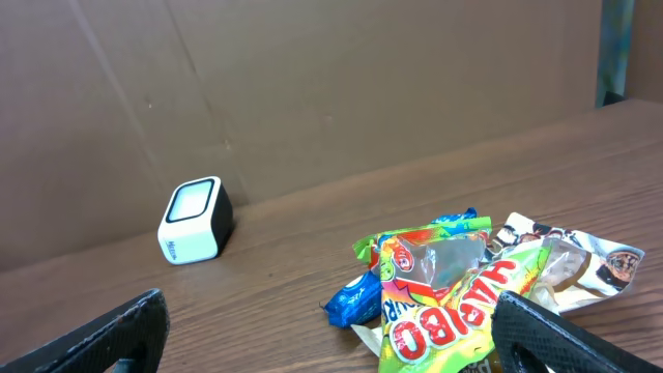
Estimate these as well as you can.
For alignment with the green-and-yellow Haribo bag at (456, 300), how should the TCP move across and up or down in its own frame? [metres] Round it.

0.09m right, then 0.10m down

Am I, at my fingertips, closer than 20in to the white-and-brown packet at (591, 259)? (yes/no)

Yes

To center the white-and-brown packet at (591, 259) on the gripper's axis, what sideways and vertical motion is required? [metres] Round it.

0.20m right, then 0.09m down

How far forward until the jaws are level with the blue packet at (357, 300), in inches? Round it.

About 6in

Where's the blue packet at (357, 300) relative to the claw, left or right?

Right

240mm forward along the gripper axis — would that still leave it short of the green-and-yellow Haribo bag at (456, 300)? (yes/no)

No

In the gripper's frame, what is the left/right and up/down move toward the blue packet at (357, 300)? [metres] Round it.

0.03m right, then 0.15m down

